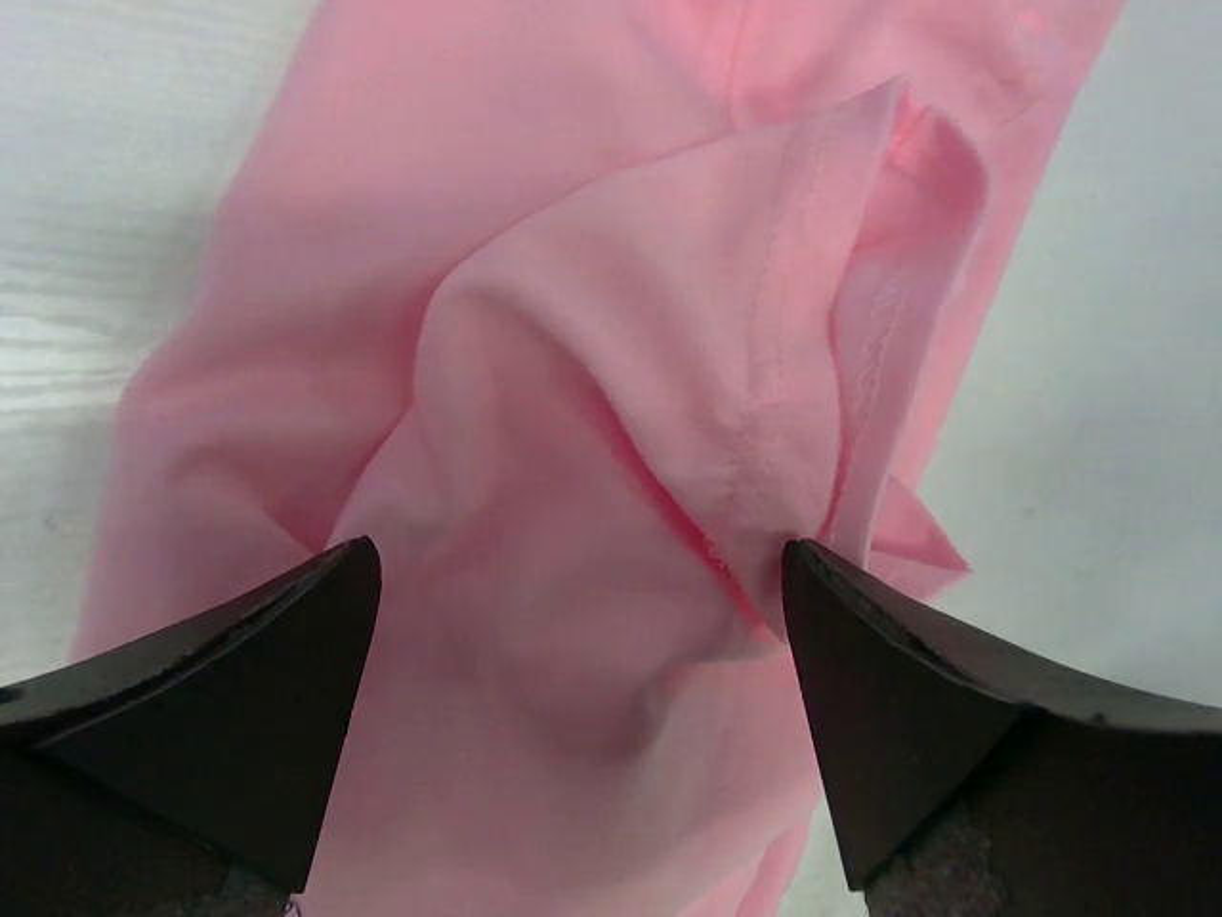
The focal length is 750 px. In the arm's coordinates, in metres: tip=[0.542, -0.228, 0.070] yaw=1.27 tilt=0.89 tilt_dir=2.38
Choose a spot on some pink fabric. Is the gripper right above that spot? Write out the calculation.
Pink fabric: at (596, 297)
Where the gripper would land: (527, 528)
Error right in the image ≈ 0.012 m
Error up in the image ≈ 0.053 m
Image right, in the arm's axes = (cos(yaw), sin(yaw)) = (cos(1.27), sin(1.27)) = (0.296, 0.955)
Image up, in the arm's axes = (-sin(yaw), cos(yaw)) = (-0.955, 0.296)
Move = error right * image right + error up * image up = 0.012 * (0.296, 0.955) + 0.053 * (-0.955, 0.296) = (-0.047, 0.027) m
Target = tip + move = (0.542, -0.228) + (-0.047, 0.027) = (0.495, -0.201) m
Length of the move = sqrt((-0.047)^2 + 0.027^2) = 0.054 m
Lined up (within 0.02 m)? 0.054 >= 0.02, so no
